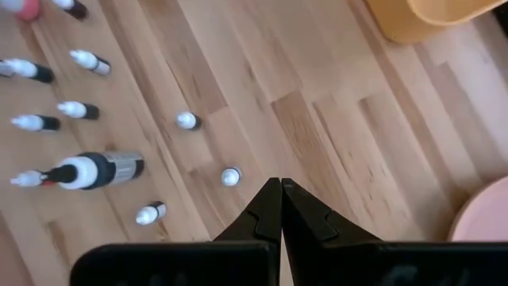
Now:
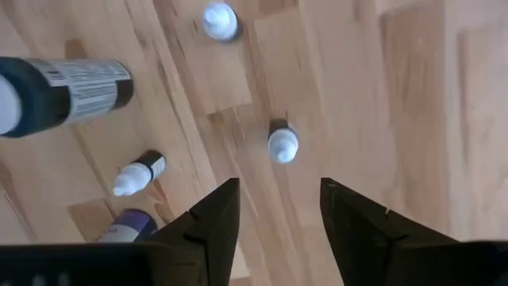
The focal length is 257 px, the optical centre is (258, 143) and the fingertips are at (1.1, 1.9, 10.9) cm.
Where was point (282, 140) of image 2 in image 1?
[228, 173]
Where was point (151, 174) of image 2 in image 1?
[157, 212]
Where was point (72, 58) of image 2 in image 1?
[110, 151]
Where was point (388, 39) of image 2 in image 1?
[279, 113]
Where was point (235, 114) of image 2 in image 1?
[204, 169]
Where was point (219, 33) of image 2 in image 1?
[185, 126]
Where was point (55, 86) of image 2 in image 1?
[110, 162]
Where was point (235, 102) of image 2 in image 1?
[203, 161]
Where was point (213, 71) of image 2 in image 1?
[188, 146]
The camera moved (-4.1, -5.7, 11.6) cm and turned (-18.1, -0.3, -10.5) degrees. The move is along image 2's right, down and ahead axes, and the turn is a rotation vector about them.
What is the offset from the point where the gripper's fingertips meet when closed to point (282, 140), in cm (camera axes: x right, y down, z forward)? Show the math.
In image 1: (228, 173)
Lens distortion: small
Corrected for the turn = (228, 173) rotated by (18.1, 0.3, 10.5) degrees = (231, 85)
Parallax in y = 85 - 140 = -55 px
Pixels from centre = 85 - 143 = -58 px
Depth = (focal length * move down - pixels from centre * move ahead) / parallax = (257 * (-5.7) - (-58) * 11.6) / (-55) = (-1464.9 - (-672.8)) / (-55) = -792.1 / (-55) = 14.4 cm
Right of the camera = (x - centre x) * depth / focal length = (282 - 258) * 14.4 / 257 = 1.3 cm
Down from the camera = (y - centre y) * depth / focal length = (140 - 143) * 14.4 / 257 = -0.2 cm
From the fingertips = (right, down, depth) - fingertips = (1.3, -0.2, 14.4) - (1.1, 1.9, 10.9) = (0.2, -2.1, 3.5) cm
Between the fingers? no
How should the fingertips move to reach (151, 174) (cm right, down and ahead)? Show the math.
In image 1: (157, 212)
Lens distortion: small
Corrected for the turn = (157, 212) rotated by (18.1, 0.3, 10.5) degrees = (158, 111)
Parallax in y = 111 - 174 = -63 px
Pixels from centre = 111 - 143 = -32 px
Depth = (focal length * move down - pixels from centre * move ahead) / parallax = (257 * (-5.7) - (-32) * 11.6) / (-63) = (-1464.9 - (-371.2)) / (-63) = -1093.7 / (-63) = 17.4 cm
Right of the camera = (x - centre x) * depth / focal length = (151 - 258) * 17.4 / 257 = -7.2 cm
Down from the camera = (y - centre y) * depth / focal length = (174 - 143) * 17.4 / 257 = 2.1 cm
From the fingertips = (right, down, depth) - fingertips = (-7.2, 2.1, 17.4) - (1.1, 1.9, 10.9) = (-8.3, 0.2, 6.5) cm
Between the fingers? no
